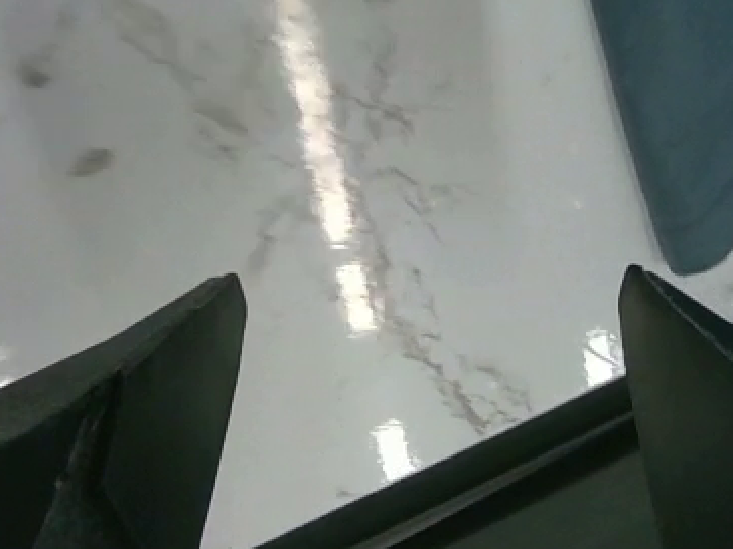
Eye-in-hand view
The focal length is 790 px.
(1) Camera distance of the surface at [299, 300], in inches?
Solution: Around 9.8 inches.
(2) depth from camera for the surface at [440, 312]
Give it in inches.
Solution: Around 10.6 inches.
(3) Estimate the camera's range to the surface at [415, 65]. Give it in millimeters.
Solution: Around 235 millimeters.
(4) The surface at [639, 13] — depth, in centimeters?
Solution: Around 24.8 centimeters.
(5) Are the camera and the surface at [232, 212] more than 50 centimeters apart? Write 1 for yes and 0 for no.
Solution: 0
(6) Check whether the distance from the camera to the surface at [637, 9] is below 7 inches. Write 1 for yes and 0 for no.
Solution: 0
